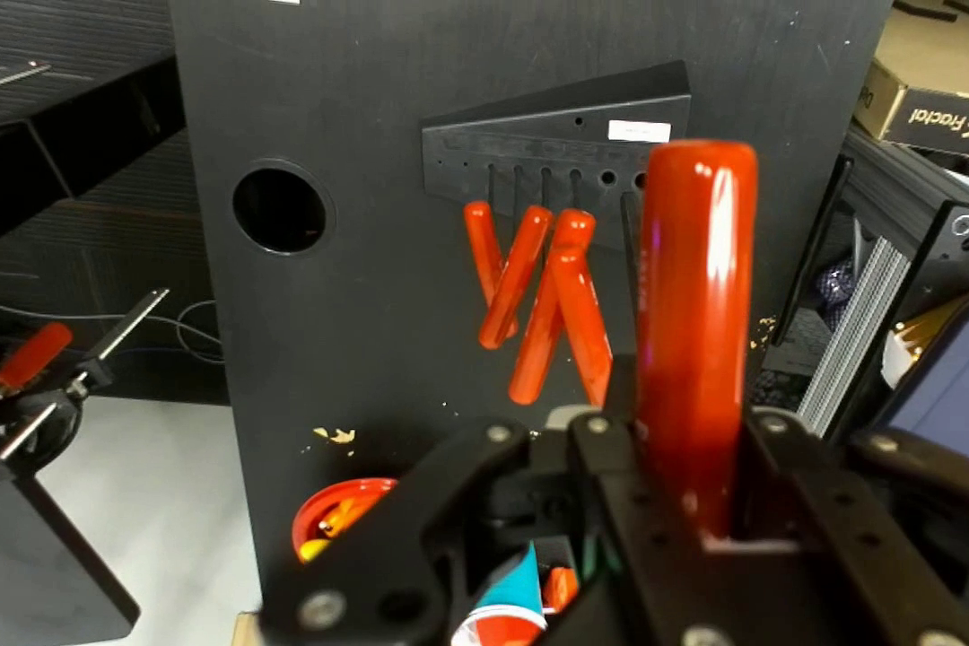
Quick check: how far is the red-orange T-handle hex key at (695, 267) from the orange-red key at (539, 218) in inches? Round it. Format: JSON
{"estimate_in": 7}
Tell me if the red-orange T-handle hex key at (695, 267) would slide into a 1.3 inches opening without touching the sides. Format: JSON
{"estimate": true}
